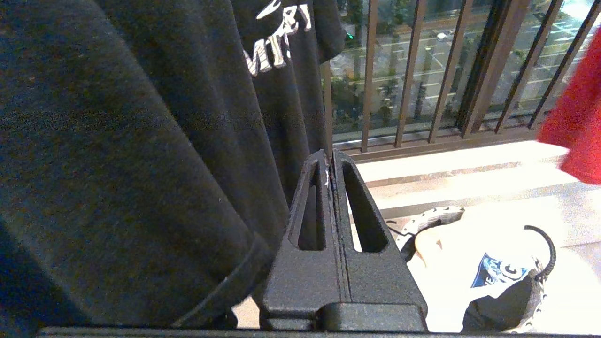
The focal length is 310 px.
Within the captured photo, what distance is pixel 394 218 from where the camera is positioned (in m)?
1.26

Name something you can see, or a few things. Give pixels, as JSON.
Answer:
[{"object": "laundry basket", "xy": [512, 304]}, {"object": "balcony railing", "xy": [418, 70]}, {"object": "red shirt", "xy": [575, 126]}]

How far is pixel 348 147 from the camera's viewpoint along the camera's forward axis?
3.851 ft

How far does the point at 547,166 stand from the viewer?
1148mm

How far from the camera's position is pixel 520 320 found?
0.73m
